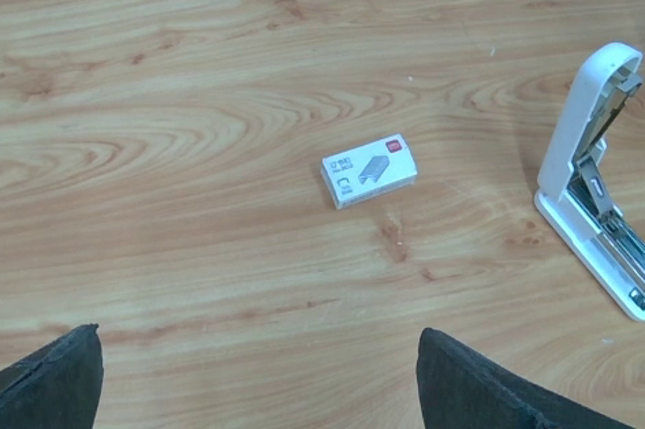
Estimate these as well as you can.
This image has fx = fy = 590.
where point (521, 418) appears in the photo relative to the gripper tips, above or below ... Below.
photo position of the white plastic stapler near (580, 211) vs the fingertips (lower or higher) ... Higher.
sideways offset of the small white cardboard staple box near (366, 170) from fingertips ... Right by 0.065 m.
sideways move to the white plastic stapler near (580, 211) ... Right by 0.193 m.
